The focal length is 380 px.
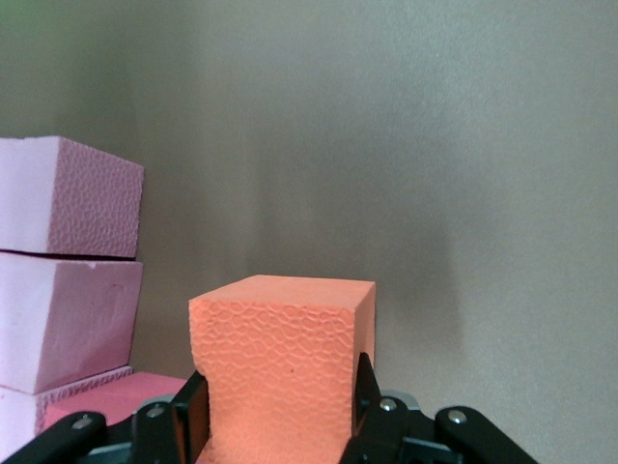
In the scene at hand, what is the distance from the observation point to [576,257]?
0.556ft

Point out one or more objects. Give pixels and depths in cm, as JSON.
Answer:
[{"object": "red block", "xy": [106, 396], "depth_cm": 18.6}]

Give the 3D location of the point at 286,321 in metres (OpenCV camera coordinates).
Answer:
(-0.008, 0.028, 0.120)

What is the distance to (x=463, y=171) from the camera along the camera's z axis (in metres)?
0.187

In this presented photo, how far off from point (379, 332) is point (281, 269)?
0.205ft

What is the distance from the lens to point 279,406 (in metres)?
0.120

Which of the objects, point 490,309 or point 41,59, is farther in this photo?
point 41,59

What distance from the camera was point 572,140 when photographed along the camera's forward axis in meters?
0.175

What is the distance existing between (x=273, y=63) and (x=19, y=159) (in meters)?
0.146

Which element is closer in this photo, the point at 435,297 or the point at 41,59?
the point at 435,297

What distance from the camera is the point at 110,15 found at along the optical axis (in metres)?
0.265

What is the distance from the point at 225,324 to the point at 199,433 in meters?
0.040

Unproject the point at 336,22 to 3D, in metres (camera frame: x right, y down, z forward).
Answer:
(0.015, -0.122, 0.215)

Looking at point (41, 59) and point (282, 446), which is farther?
point (41, 59)

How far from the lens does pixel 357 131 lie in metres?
0.205

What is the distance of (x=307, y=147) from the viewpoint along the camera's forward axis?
212 mm

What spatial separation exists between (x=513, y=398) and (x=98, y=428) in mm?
168

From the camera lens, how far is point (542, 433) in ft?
0.544
